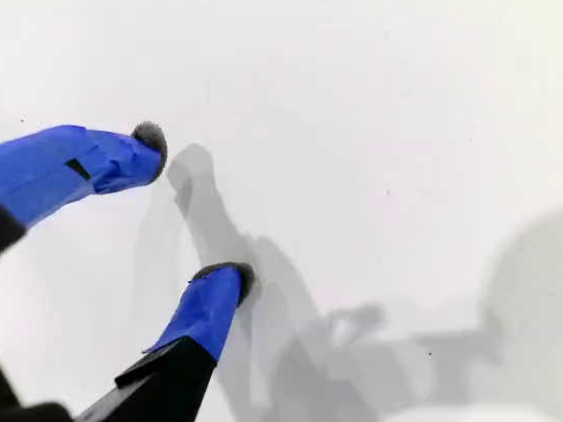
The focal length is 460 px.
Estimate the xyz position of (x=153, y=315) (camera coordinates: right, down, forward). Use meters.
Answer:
(-0.047, 0.038, 0.168)

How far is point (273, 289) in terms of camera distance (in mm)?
144

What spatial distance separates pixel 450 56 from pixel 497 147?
0.081 ft

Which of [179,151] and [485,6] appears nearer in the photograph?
[485,6]

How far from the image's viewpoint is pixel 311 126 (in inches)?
5.17

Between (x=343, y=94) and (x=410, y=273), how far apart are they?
5.1 centimetres

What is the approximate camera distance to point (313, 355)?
0.461 feet

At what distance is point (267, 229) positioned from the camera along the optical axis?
0.465 ft

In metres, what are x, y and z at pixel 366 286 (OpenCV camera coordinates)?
(0.024, 0.021, 0.130)

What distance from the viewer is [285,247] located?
140 millimetres

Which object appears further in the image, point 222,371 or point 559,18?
point 222,371

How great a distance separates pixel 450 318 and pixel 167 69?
113mm

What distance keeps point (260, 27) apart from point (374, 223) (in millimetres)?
65

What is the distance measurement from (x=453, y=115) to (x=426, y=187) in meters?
0.019

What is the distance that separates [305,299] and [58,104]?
121mm

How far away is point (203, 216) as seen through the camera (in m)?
0.152

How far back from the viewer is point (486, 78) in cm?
11.1

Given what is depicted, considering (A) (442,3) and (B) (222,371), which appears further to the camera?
(B) (222,371)

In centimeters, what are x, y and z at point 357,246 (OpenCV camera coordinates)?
(2.1, 1.0, 13.0)

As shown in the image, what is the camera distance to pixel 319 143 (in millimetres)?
131

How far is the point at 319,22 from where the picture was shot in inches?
5.00
